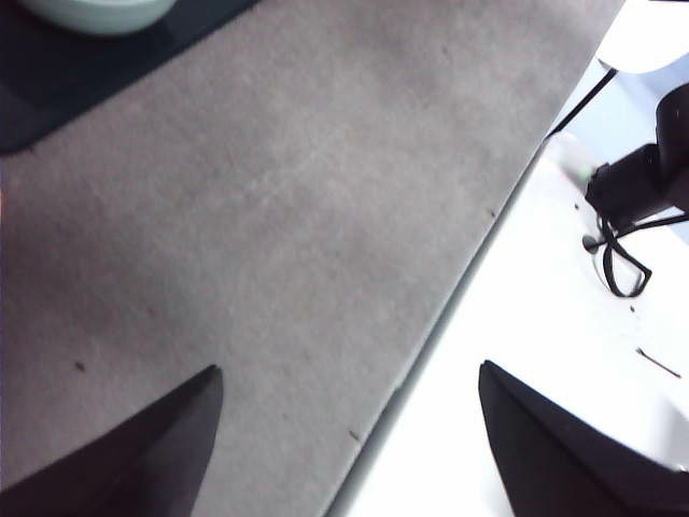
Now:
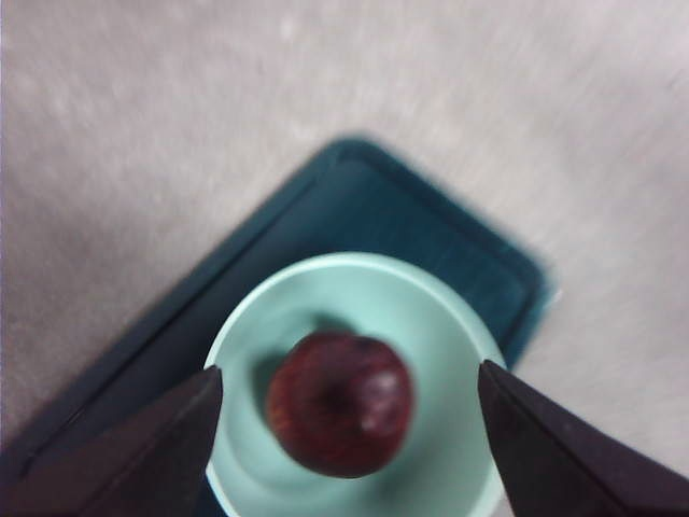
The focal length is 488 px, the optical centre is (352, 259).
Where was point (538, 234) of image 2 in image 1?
out of view
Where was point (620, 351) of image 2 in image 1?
[323, 35]
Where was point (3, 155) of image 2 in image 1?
out of view
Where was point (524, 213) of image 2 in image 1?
out of view
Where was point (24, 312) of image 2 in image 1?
out of view
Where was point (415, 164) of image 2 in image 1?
out of view
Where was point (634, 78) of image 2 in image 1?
out of view
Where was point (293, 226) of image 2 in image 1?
out of view
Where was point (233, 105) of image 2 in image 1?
out of view
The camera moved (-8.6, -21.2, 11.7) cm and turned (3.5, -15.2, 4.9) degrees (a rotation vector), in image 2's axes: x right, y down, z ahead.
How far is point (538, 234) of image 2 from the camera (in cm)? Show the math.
Match in image 1: out of view, so can't triangulate
Depth ≈ 30.8 cm
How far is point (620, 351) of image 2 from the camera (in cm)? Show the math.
Match in image 1: (323, 35)
Lens distortion: small
With the camera's turn undone = (323, 35) rotated by (-3.5, 15.2, -4.9) degrees = (435, 65)
Disparity in y = 65 - 351 = -286 px
Pixels from centre = 65 - 259 = -194 px
Depth = (focal length · move down - pixels from centre · move ahead) / disparity = (488 · (-21.2) - (-194) · 11.7) / (-286) = (-10345.6 - (-2269.8)) / (-286) = -8075.8 / (-286) = 28.2 cm
